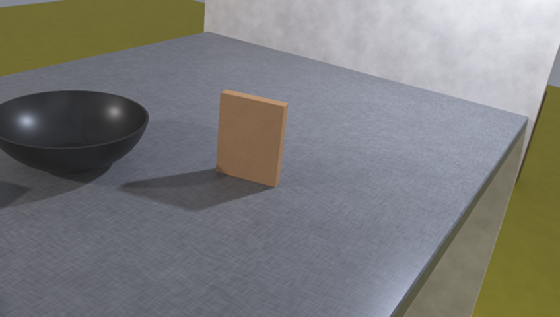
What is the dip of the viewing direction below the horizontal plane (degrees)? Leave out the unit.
26
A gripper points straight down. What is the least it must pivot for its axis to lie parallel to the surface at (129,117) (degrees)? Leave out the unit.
28
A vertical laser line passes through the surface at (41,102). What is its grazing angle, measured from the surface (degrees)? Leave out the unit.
20
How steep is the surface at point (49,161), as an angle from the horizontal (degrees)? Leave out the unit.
61
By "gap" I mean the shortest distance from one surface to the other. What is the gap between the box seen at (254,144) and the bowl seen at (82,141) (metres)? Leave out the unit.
0.079
